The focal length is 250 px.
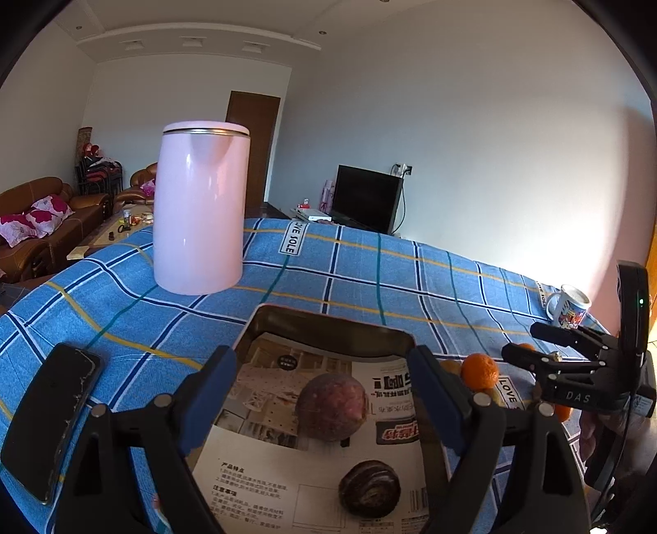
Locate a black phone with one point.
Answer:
(49, 419)

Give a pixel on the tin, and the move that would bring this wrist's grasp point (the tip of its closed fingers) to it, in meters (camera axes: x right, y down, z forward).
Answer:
[329,325], offset (0.007, 0.006, 0.103)

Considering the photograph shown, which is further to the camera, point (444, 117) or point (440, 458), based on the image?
point (444, 117)

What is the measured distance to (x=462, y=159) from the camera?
1.240m

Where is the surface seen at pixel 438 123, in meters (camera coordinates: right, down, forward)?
(0.794, -1.075, 1.323)

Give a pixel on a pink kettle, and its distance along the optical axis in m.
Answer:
(200, 208), 0.260 m

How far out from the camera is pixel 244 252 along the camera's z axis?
42.1 centimetres

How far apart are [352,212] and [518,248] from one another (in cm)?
132.3

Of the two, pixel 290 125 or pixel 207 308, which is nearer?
pixel 207 308

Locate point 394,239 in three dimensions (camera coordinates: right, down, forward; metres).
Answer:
(0.145, -0.083, 0.477)

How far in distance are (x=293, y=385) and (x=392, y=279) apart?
280 millimetres

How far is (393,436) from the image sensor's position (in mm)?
165

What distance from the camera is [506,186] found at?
1026mm

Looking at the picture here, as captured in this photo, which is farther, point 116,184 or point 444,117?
point 116,184

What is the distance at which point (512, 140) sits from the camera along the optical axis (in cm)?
91.5

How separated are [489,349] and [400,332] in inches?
7.40

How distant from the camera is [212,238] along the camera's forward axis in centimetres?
28.7

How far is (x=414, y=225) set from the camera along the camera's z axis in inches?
65.57

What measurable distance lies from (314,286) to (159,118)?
422.5 cm

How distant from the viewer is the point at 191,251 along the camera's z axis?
278 millimetres
